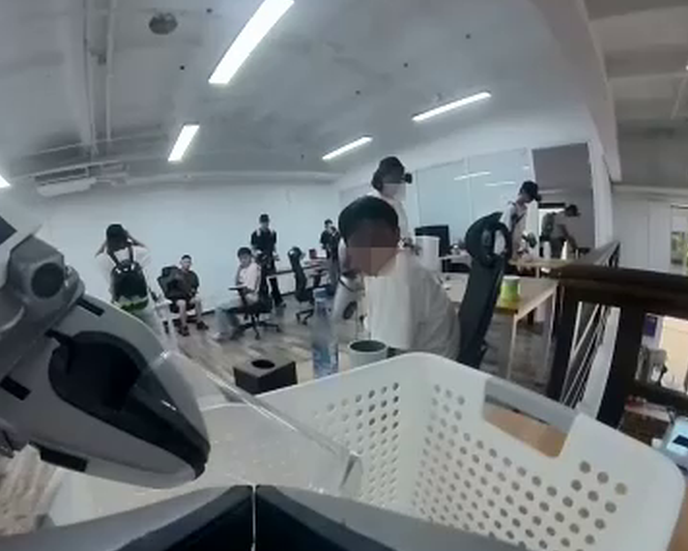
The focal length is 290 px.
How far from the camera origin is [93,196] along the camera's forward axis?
380.3 cm

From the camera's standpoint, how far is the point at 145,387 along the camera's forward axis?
116 mm

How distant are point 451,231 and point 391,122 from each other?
2507mm

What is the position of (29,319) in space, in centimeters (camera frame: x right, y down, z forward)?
(-13.8, 1.2, 8.3)

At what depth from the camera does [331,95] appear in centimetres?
473.3

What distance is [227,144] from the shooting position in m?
5.084

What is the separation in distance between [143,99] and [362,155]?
4202 mm

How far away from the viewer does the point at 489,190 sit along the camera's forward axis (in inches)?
185.46

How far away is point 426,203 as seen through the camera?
5454 mm

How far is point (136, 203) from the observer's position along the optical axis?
166.47 inches

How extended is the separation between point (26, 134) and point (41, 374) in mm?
4941

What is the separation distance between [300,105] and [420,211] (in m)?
2.711

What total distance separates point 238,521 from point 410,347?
94.0 cm

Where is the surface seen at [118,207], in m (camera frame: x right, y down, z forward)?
(-3.638, -1.349, 4.056)

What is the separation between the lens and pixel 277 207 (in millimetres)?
5674

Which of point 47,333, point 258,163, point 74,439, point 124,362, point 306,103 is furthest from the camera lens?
point 258,163

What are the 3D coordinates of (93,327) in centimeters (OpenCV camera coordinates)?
(-12.8, 2.2, 11.5)

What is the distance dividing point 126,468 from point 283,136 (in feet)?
20.829

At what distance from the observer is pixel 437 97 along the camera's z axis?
16.621 feet

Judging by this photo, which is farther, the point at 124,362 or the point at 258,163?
the point at 258,163

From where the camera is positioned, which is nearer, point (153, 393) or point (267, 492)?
point (267, 492)

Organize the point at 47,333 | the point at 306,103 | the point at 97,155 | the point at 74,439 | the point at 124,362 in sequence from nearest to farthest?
the point at 74,439
the point at 47,333
the point at 124,362
the point at 97,155
the point at 306,103
